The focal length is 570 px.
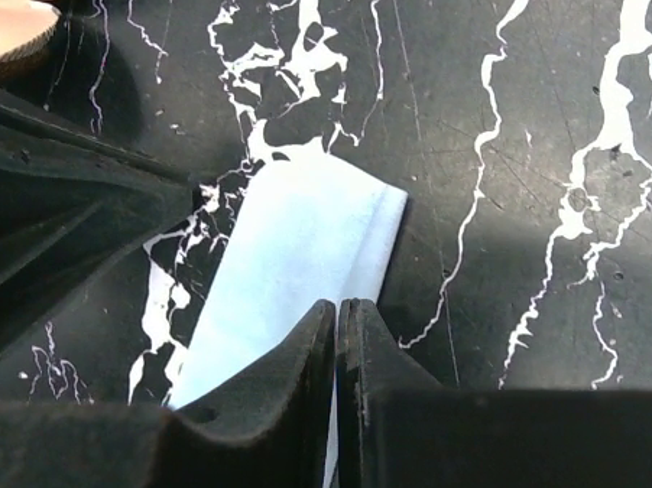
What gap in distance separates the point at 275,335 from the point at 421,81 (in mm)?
96

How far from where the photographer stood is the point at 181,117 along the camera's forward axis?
0.20 m

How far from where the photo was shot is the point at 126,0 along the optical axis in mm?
209

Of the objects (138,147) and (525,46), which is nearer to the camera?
(525,46)

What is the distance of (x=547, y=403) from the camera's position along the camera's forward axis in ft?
0.11

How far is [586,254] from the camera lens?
0.16 meters

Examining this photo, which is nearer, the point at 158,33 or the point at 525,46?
the point at 525,46

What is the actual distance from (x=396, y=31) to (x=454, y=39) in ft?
0.06

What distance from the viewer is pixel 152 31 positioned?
8.11 inches

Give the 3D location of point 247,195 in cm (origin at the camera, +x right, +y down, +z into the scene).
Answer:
(-2.6, -1.6, 19.5)

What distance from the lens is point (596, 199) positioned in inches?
6.43

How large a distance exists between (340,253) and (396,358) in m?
0.09

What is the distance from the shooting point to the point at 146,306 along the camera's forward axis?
0.679 ft

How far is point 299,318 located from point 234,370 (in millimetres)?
81

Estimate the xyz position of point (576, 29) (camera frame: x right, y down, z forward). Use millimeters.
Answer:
(75, -64, 165)

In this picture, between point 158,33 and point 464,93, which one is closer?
point 464,93

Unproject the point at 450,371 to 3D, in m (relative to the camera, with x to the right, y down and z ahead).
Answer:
(0.039, 0.040, 0.176)

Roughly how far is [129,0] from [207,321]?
4.66 inches

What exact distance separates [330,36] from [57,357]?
153 millimetres

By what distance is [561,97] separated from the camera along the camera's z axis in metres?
0.17

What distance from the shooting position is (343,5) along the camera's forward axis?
7.30 inches
